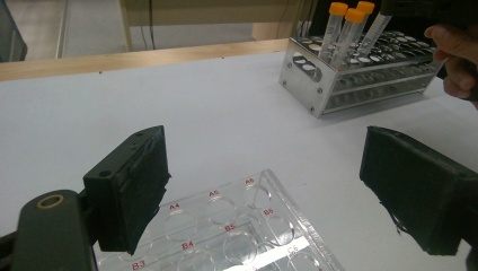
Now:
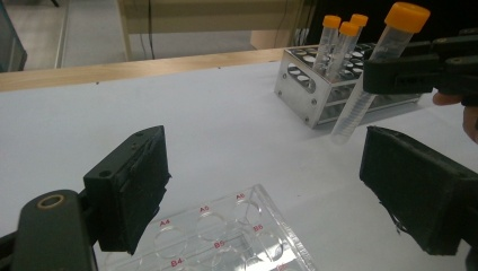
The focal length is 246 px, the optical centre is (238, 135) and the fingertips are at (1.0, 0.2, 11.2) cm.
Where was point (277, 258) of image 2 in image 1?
[289, 241]
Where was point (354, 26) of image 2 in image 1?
[360, 13]
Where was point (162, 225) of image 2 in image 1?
[172, 208]
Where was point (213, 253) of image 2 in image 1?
[223, 238]
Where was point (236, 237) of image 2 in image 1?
[244, 224]
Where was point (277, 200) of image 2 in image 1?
[287, 185]
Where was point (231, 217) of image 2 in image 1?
[241, 201]
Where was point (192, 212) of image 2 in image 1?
[201, 196]
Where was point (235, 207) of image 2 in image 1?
[244, 191]
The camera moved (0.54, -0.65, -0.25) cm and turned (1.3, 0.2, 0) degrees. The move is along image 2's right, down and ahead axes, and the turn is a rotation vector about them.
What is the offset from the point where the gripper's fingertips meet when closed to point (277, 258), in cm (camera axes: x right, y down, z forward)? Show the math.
In image 1: (289, 241)
Lens distortion: small, but there's too little parallax to triangulate reliably
Depth ≈ 13.3 cm
Right of the camera = (x - centre x) · depth / focal length = (277 - 238) · 13.3 / 246 = 2.1 cm
Down from the camera = (y - centre y) · depth / focal length = (258 - 135) · 13.3 / 246 = 6.7 cm
Offset = (right, down, depth) - fingertips = (2.1, 6.7, 13.3) - (1.0, 0.2, 11.2) = (1.1, 6.5, 2.1) cm
Between the fingers? no
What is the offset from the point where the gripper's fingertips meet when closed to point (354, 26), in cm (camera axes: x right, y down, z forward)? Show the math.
In image 1: (360, 13)
Lens distortion: small
With the camera's turn undone = (360, 13) rotated by (-1.3, -0.2, 0) degrees = (358, 20)
Shift in y = 20 - 26 = -6 px, too small to triangulate
Depth ≈ 29.7 cm
Right of the camera ≈ 14.2 cm
Down from the camera ≈ -13.3 cm
Offset = (right, down, depth) - fingertips = (14.2, -13.3, 29.7) - (1.0, 0.2, 11.2) = (13.2, -13.5, 18.5) cm
Between the fingers? no
